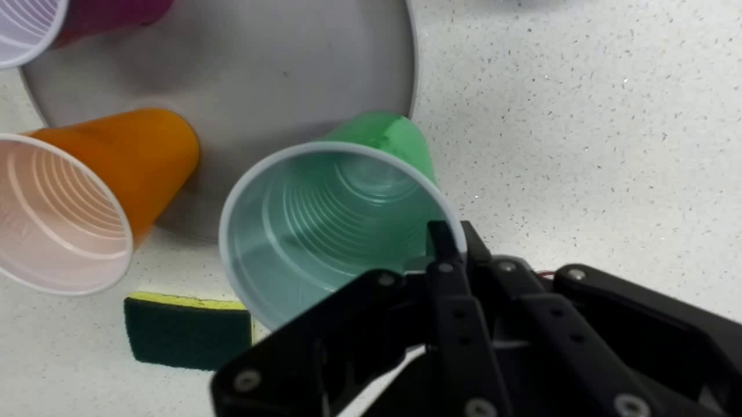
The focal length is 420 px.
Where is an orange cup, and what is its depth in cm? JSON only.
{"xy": [96, 172], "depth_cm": 20.0}
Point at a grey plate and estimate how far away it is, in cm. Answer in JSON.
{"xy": [266, 68], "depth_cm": 28.7}
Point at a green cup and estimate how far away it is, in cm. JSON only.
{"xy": [294, 219], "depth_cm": 19.2}
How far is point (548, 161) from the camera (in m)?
0.306
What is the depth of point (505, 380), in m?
0.086
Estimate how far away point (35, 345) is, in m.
0.404
